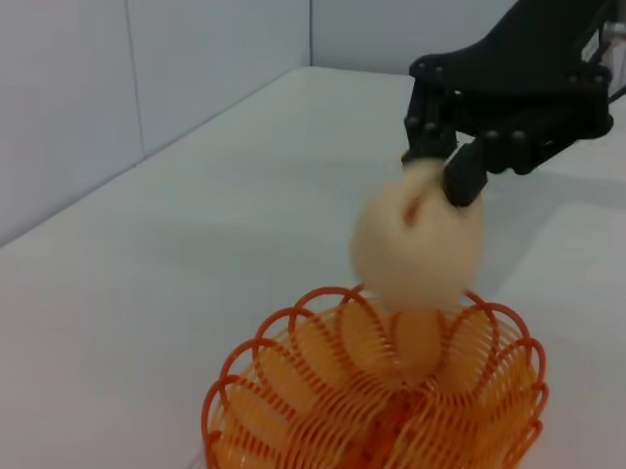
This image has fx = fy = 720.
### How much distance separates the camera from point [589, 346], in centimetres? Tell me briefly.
I'd say 43.0 centimeters.

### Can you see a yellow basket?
Yes

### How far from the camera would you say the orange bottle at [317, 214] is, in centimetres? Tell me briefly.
I can't tell, because I don't see any orange bottle.

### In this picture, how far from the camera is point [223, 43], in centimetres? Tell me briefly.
I'd say 76.5 centimeters.

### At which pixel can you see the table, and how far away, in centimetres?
[142, 291], 47.9 centimeters

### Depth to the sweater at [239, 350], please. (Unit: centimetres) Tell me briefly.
I don't see any sweater in this image.

